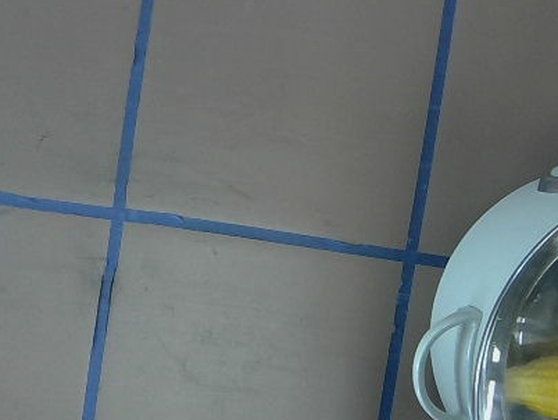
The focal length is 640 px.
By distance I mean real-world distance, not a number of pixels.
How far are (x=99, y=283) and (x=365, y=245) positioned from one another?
0.221 meters

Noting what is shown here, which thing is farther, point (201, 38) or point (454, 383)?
point (201, 38)

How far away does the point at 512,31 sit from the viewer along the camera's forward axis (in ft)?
1.660

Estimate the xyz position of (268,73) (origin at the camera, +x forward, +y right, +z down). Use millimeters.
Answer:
(520, -8, -110)

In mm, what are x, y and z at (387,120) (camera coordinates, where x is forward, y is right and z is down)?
(514, 88, -72)

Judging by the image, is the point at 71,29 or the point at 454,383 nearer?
the point at 454,383

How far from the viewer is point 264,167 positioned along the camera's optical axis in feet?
1.712

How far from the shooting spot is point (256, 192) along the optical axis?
1.715 feet

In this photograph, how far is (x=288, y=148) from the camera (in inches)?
20.48

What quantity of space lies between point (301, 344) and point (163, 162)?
0.612 ft

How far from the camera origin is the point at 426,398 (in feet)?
1.308

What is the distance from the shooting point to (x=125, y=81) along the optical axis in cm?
52.8

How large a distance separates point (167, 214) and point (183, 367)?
12.6 centimetres

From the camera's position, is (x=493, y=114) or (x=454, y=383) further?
(x=493, y=114)

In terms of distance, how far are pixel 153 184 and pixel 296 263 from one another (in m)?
0.133

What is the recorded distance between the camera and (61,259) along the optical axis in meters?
0.535

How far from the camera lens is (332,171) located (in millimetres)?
518

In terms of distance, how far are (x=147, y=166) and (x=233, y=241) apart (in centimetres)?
9.3

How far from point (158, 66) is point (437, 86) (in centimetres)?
22.5

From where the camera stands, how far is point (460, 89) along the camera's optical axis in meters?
0.510

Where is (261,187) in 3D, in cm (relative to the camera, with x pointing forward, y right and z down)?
(52.2, -1.4, -1.9)
